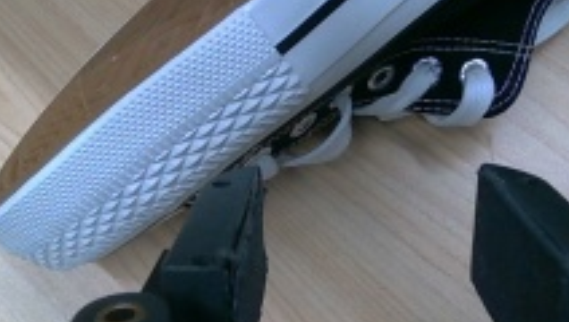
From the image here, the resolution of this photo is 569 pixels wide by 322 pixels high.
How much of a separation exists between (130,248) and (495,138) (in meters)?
0.131

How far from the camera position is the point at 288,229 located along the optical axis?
0.645 ft

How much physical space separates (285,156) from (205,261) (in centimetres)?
10.2

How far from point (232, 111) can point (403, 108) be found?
73 mm

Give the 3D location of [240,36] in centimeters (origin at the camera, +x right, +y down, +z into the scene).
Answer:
(-0.9, -2.7, 12.6)

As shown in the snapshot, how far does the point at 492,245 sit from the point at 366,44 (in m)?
0.062

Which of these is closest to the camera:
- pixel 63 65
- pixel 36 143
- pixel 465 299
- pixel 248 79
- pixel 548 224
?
pixel 548 224

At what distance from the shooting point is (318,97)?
5.74 inches

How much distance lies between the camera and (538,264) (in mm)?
77

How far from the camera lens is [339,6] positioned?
0.130 meters

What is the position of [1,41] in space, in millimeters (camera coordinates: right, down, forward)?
(-108, -46, 231)

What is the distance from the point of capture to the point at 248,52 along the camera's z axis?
0.127 meters

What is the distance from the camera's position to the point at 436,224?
19.2 centimetres

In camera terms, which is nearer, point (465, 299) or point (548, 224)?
point (548, 224)

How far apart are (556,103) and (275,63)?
0.399ft

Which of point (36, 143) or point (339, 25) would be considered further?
point (36, 143)

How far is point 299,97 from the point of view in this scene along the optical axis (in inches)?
5.34

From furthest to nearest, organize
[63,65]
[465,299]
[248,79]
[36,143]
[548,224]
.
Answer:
[63,65] → [465,299] → [36,143] → [248,79] → [548,224]

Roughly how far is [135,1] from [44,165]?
112mm

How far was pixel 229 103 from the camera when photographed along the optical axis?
13.1cm

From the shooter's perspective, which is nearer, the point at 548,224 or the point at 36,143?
the point at 548,224

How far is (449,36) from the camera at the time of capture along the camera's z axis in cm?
17.8

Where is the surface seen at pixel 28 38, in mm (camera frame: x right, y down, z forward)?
(-98, -47, 230)
